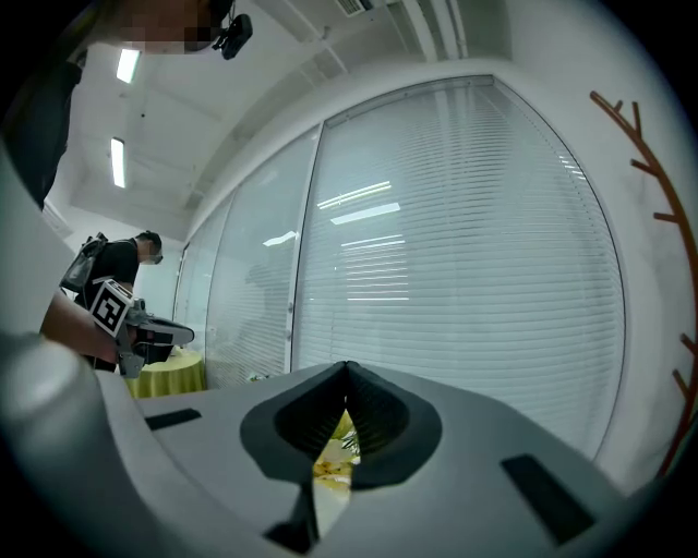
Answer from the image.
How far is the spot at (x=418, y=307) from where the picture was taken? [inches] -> 14.1 in, roughly.
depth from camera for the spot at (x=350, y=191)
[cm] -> It's about 52.1 cm away.
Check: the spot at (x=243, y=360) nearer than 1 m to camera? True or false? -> True
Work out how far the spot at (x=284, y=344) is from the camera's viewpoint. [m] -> It's roughly 0.566 m from the lens.
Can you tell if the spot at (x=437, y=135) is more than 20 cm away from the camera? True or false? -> True
